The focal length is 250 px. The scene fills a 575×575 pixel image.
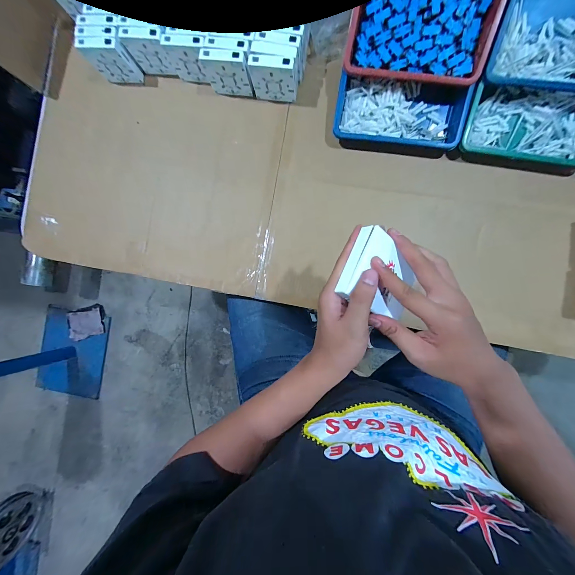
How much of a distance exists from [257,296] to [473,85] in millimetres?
554

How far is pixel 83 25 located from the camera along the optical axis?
0.51 meters

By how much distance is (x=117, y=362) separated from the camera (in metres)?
1.35

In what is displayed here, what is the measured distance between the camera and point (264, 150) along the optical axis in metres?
0.55

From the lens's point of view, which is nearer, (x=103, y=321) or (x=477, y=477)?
(x=477, y=477)

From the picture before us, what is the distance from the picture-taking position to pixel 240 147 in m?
0.56

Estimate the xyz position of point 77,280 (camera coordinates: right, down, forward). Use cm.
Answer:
(-114.5, -3.8, 137.9)

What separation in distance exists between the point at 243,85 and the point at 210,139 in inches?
5.04

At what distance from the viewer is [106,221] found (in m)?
0.57

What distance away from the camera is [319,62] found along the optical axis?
1.765 feet

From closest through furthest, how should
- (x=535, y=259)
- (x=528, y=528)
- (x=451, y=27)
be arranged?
1. (x=528, y=528)
2. (x=451, y=27)
3. (x=535, y=259)

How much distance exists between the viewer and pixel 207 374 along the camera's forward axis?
1.32m

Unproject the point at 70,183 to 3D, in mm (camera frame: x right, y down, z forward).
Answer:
(-482, -230, 561)

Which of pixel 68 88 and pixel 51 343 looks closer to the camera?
pixel 68 88

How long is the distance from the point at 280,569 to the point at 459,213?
0.60m

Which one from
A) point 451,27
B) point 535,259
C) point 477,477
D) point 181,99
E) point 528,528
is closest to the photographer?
point 528,528

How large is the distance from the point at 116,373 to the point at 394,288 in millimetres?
1550

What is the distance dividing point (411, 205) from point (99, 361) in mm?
1605

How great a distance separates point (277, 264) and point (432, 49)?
0.47 m

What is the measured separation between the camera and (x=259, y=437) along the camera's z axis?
30.9cm

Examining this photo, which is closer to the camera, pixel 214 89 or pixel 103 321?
pixel 214 89

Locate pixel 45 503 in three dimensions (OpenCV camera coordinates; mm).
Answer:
(-1259, 1124, 1315)

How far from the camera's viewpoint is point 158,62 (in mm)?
546
